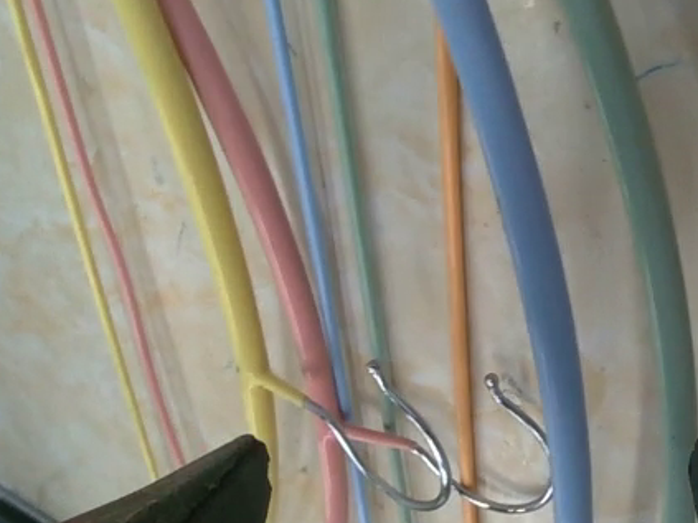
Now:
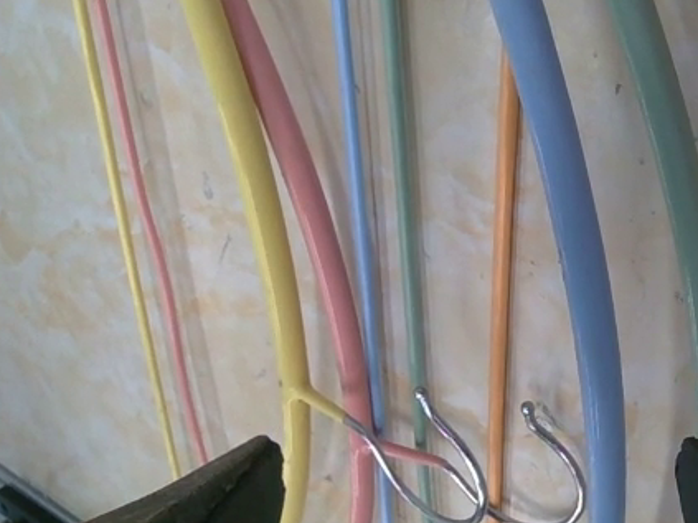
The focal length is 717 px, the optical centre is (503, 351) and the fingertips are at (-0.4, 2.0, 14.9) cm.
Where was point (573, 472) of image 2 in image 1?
[544, 447]
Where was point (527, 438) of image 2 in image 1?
[495, 413]
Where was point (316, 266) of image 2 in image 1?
[266, 244]
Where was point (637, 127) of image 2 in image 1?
[578, 68]
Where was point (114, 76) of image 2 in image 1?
[52, 61]
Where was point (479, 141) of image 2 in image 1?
[421, 99]
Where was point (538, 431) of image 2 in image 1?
[506, 405]
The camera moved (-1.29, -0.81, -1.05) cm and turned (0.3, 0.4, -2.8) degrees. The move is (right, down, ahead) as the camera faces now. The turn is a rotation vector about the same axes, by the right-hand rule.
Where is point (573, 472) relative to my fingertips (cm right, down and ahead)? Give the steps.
Same point in image 1: (544, 447)
Lens distortion: small
With the camera's turn undone = (544, 447) rotated by (-0.3, -0.4, 2.8) degrees = (534, 453)
Shift in x = 534 - 573 = -39 px
Pixels from centre = 534 - 503 = 31 px
Depth = (focal length * move right - pixels from centre * move ahead) / shift = (717 * (-1.29) - 31 * (-1.05)) / (-39) = (-924.93 - (-32.55)) / (-39) = -892.38 / (-39) = 22.9 cm
Right of the camera = (x - centre x) * depth / focal length = (573 - 503) * 22.9 / 717 = 2.2 cm
Down from the camera = (y - centre y) * depth / focal length = (472 - 351) * 22.9 / 717 = 3.9 cm
Offset = (right, down, depth) - fingertips = (2.2, 3.9, 22.9) - (-0.4, 2.0, 14.9) = (2.6, 1.9, 8.0) cm
If I closed now, would that point be between the fingertips? no
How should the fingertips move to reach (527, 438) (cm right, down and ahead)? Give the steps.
Same point in image 1: (495, 413)
Lens distortion: small
With the camera's turn undone = (495, 413) rotated by (-0.3, -0.4, 2.8) degrees = (487, 416)
Shift in x = 487 - 527 = -40 px
Pixels from centre = 487 - 503 = -16 px
Depth = (focal length * move right - pixels from centre * move ahead) / shift = (717 * (-1.29) - (-16) * (-1.05)) / (-40) = (-924.93 - 16.8) / (-40) = -941.73 / (-40) = 23.5 cm
Right of the camera = (x - centre x) * depth / focal length = (527 - 503) * 23.5 / 717 = 0.8 cm
Down from the camera = (y - centre y) * depth / focal length = (438 - 351) * 23.5 / 717 = 2.9 cm
Offset = (right, down, depth) - fingertips = (0.8, 2.9, 23.5) - (-0.4, 2.0, 14.9) = (1.2, 0.9, 8.6) cm
If I closed now, would that point be between the fingertips? no
